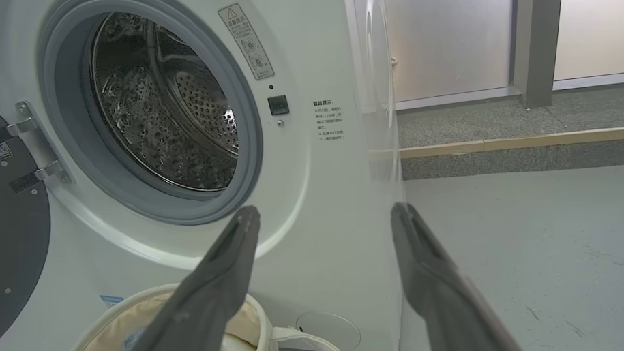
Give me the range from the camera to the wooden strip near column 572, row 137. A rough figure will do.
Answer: 90 cm or so.
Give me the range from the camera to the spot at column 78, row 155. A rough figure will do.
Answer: 51 cm or so.
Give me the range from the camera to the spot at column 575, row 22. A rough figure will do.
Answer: 100 cm or so.
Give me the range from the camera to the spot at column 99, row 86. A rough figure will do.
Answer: 55 cm or so.
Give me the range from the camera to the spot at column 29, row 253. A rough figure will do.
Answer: 50 cm or so.
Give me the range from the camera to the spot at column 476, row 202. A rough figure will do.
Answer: 92 cm or so.
